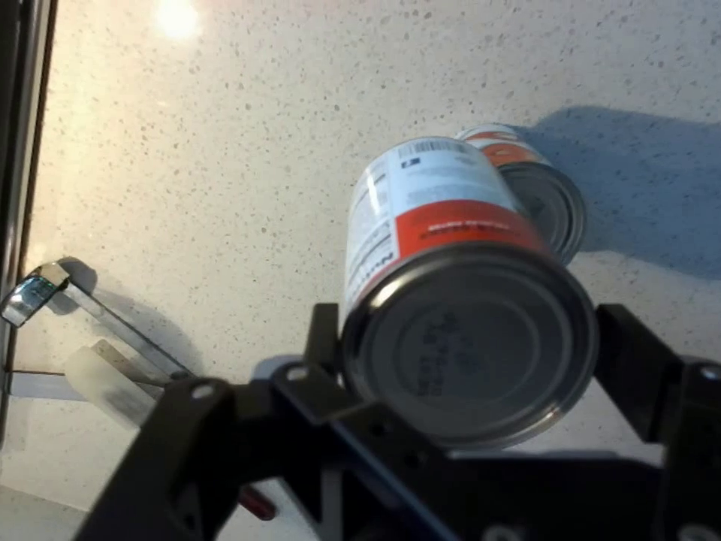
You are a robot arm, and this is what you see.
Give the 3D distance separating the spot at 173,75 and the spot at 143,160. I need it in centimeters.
7 cm
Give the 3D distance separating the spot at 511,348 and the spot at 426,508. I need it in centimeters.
9 cm
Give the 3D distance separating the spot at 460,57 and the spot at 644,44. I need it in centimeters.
12 cm
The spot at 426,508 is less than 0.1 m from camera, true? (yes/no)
yes
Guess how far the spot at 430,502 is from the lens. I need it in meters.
0.07 m
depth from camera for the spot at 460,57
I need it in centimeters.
36 cm
